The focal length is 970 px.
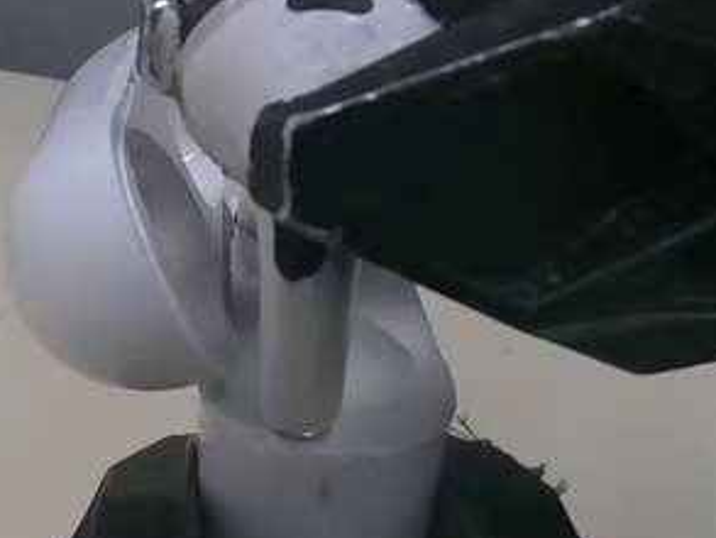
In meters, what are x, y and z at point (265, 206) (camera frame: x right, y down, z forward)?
(-0.006, -0.004, 0.058)

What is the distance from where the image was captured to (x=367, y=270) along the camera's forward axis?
2.73 inches

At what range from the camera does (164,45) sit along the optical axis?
6.7cm

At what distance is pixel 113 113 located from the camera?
67mm

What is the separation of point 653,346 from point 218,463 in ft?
0.109

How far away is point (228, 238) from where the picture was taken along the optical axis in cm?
6.8

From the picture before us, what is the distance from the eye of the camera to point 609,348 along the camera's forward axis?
70 mm

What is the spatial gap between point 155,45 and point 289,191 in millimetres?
19

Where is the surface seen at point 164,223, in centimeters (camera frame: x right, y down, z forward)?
(-1.3, -0.3, 6.5)

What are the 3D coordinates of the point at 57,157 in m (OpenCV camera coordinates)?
(-0.021, -0.008, 0.066)

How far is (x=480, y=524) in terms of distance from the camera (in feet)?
0.232

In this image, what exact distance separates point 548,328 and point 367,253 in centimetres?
1.5

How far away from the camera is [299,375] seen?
6.7 centimetres

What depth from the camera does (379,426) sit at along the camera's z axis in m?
0.071

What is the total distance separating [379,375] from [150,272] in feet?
0.063

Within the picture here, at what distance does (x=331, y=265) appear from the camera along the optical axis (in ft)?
0.210
